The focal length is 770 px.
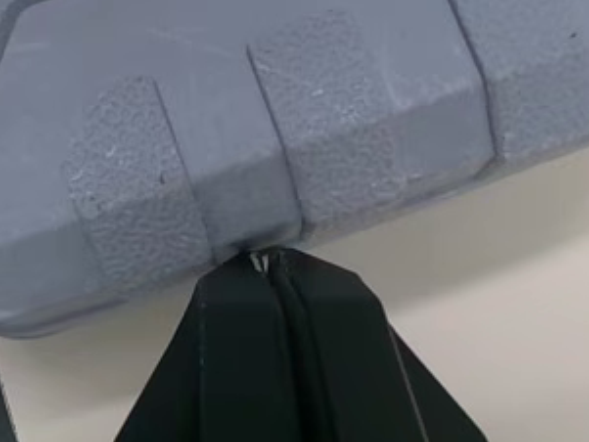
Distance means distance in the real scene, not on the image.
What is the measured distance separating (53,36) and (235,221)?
0.098 feet

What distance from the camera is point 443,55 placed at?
3.54 inches

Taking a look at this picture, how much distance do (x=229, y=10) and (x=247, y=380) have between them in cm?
4.4

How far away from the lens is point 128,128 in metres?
0.09

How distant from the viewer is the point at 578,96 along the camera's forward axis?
0.314 feet

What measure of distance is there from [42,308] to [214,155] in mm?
27

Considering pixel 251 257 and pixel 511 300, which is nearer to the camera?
pixel 251 257

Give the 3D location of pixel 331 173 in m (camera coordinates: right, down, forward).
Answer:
(0.004, -0.005, 0.089)

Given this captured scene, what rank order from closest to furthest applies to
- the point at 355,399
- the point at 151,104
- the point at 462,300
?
1. the point at 355,399
2. the point at 151,104
3. the point at 462,300

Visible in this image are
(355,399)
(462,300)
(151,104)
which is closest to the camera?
(355,399)

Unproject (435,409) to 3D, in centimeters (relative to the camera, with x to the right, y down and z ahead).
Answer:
(1.2, 1.6, 6.8)

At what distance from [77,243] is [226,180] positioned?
0.02m

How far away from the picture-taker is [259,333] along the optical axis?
7.1cm

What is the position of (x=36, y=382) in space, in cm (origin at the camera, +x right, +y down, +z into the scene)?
(-4.4, 2.7, 12.5)

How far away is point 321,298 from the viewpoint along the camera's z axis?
73 millimetres

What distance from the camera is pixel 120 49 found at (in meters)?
0.09

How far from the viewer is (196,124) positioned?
86mm

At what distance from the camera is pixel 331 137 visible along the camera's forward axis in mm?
87

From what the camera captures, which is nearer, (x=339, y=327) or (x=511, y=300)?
(x=339, y=327)

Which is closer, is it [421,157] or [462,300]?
[421,157]

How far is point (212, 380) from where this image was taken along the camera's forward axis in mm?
66

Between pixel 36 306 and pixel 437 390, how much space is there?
4.6 cm

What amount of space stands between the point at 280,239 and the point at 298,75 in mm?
19
